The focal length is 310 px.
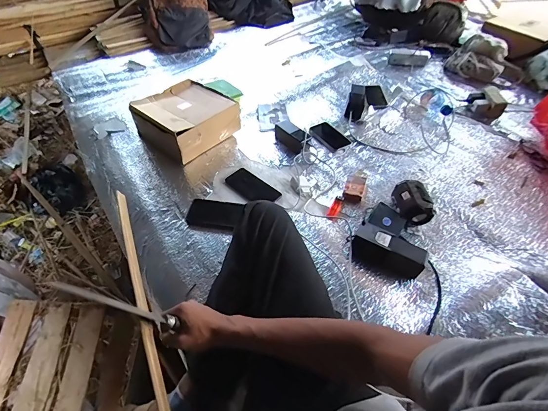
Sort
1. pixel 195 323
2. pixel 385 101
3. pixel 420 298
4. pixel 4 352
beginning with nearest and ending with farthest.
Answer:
pixel 195 323 → pixel 420 298 → pixel 4 352 → pixel 385 101

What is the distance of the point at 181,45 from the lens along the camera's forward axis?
1440mm

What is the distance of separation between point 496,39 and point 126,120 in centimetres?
136.7

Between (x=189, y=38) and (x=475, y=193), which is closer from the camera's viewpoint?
(x=475, y=193)

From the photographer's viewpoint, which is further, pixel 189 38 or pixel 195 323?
pixel 189 38

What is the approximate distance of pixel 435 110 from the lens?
109.0 centimetres

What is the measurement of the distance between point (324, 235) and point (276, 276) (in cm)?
25.2

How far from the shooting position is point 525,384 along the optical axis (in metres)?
0.213

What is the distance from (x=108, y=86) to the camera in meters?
1.227

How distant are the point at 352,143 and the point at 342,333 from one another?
71.5cm

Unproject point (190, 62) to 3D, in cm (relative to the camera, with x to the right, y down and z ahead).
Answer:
(-37.9, -64.3, 136.9)

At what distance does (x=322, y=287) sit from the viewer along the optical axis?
57.2cm

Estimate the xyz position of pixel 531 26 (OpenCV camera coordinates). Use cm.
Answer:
(94.1, -66.2, 126.4)

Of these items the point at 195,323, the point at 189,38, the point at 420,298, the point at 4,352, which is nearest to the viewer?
the point at 195,323

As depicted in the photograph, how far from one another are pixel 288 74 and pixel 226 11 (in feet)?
1.991

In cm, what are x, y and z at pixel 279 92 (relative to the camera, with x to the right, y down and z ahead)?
(1.7, -42.8, 119.5)

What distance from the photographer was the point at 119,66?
1294 millimetres

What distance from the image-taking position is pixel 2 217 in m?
1.386

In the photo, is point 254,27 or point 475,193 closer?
point 475,193

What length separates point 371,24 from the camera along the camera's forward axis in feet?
5.143

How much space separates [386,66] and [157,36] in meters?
1.021

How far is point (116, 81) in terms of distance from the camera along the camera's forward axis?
125.0 cm

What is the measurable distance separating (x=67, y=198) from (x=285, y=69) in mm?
1208
